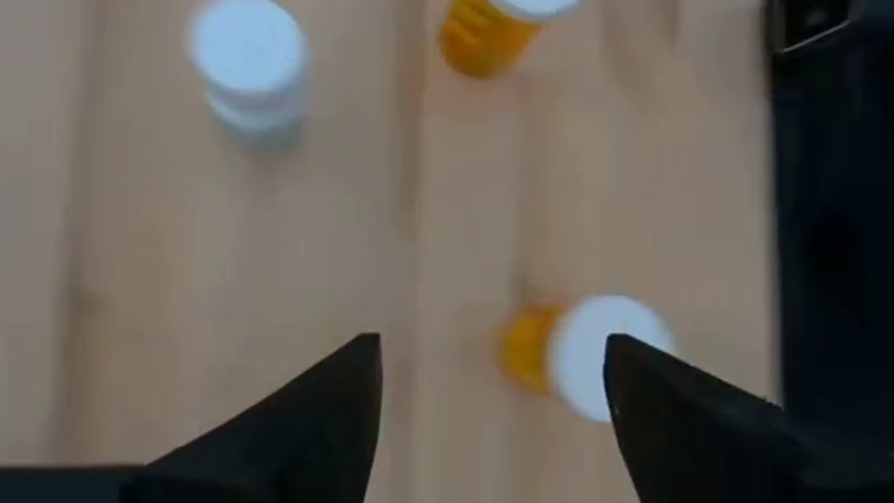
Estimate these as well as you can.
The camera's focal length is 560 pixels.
**Question:** Suppose the white bottle seen at (249, 52) is centered in the frame; which way should the camera turn to center the white cap seen at (604, 315) instead, right or left?
**Answer:** right

**Question:** In the horizontal range covered by the white bottle seen at (249, 52) and the white cap seen at (604, 315), is the white cap seen at (604, 315) at the left or right end?
**Answer:** right

**Question:** Pulling a blind down over this picture from the top, which disappears first: the white cap seen at (604, 315) or the white bottle seen at (249, 52)?
**Answer:** the white bottle

**Question:** If objects were handed over in order from the top of the image to the bottom, which of the white bottle seen at (249, 52) or the white cap seen at (604, 315) would be handed over first?
**Answer:** the white bottle

